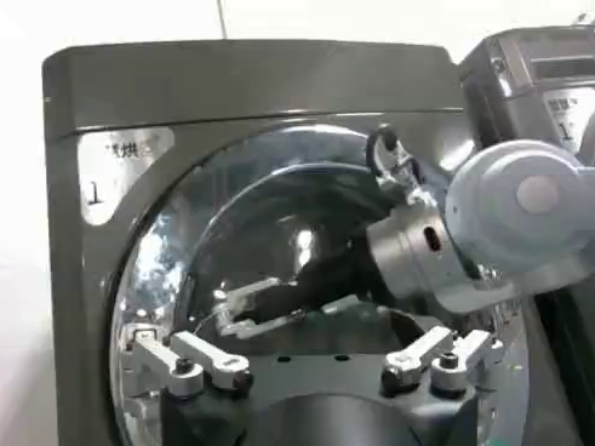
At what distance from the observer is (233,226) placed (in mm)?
494

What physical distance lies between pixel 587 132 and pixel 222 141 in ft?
2.158

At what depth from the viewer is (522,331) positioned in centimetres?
55.6

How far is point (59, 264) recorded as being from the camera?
0.467m

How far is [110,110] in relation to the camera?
510 mm

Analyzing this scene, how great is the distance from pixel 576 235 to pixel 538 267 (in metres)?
0.034

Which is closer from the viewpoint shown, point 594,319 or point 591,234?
point 591,234

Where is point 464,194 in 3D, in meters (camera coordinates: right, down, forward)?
(0.120, -0.020, 0.289)

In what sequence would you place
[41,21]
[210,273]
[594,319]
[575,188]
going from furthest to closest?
[41,21]
[594,319]
[210,273]
[575,188]

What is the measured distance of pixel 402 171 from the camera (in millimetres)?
312

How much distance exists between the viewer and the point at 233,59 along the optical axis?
573 millimetres

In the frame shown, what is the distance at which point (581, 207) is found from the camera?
0.254m

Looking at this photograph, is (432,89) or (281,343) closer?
(281,343)

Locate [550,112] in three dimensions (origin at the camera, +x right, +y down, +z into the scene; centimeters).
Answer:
(45.6, -19.9, 72.6)

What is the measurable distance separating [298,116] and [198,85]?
0.477ft

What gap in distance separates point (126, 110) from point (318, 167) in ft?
0.850

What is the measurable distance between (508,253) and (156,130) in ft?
1.408

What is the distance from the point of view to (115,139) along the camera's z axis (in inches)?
19.75

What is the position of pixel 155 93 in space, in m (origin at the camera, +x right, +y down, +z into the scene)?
(-0.189, -0.171, 0.529)

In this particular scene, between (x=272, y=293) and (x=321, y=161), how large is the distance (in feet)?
0.820

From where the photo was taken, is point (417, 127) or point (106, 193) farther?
point (417, 127)

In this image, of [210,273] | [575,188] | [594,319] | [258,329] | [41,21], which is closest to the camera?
[575,188]

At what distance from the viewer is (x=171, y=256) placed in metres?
0.447
